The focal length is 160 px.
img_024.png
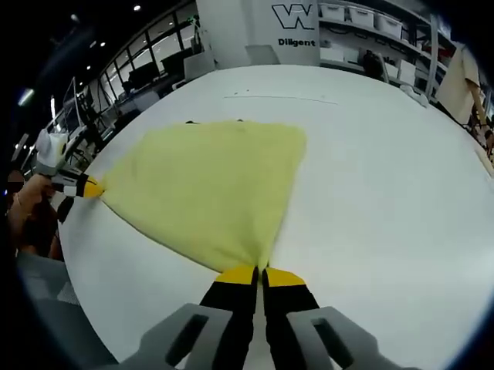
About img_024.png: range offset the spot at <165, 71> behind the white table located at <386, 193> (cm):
221.1
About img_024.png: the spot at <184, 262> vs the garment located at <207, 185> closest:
spot at <184, 262>
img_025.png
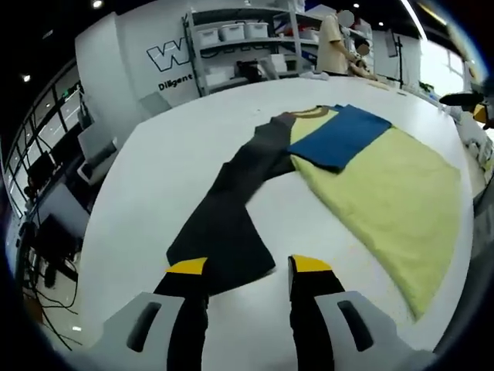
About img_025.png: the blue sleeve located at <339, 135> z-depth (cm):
26.2
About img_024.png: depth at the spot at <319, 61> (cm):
125.3
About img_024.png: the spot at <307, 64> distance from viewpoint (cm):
172.2
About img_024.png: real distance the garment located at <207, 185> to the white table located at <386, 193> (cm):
20.6
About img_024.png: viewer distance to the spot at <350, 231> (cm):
12.9
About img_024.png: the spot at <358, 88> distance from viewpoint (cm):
39.1
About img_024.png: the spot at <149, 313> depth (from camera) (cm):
9.7
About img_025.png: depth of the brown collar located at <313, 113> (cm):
36.0
